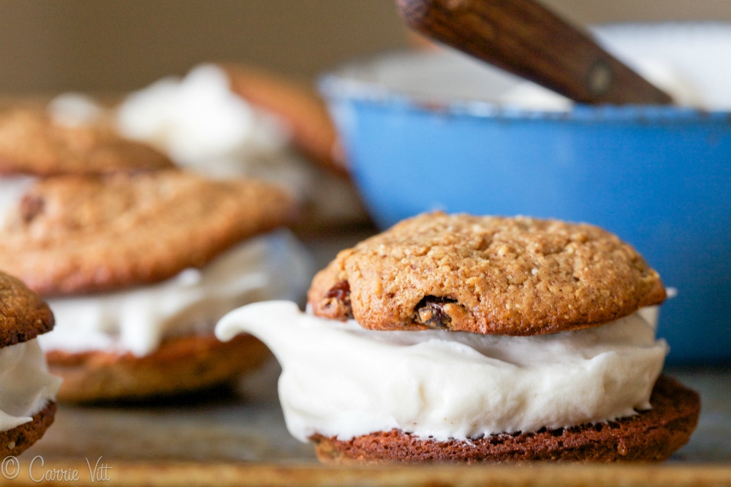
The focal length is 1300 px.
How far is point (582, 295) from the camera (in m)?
0.233
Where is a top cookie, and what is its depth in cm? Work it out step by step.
Position in the image: (486, 277)
Edges: (313, 280), (658, 277)
Apparent span = √((658 − 313)² + (280 − 277)²) = 345 px
Real span ≈ 6.3 cm
Distance from the camera = focal length × real span / apparent span = 1300 × 6.3 / 345 = 23.7 cm
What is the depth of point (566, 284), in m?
0.234
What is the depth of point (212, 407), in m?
0.319
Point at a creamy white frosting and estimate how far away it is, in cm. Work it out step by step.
Position in the image: (449, 374)
Edges: (219, 338), (654, 382)
Apparent span = √((654 − 219)² + (382 − 338)²) = 437 px
Real span ≈ 8.1 cm
Distance from the camera = focal length × real span / apparent span = 1300 × 8.1 / 437 = 24.1 cm
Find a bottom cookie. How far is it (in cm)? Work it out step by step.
Position in the image: (541, 443)
Edges: (319, 458), (696, 423)
Apparent span = √((696 − 319)² + (458 − 423)²) = 379 px
Real span ≈ 7.0 cm
Distance from the camera = focal length × real span / apparent span = 1300 × 7.0 / 379 = 24.0 cm
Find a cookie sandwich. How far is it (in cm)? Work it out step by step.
Position in the image: (475, 348)
Edges: (219, 337), (665, 352)
Apparent span = √((665 − 219)² + (352 − 337)²) = 446 px
Real span ≈ 8.2 cm
Distance from the camera = focal length × real span / apparent span = 1300 × 8.2 / 446 = 23.9 cm
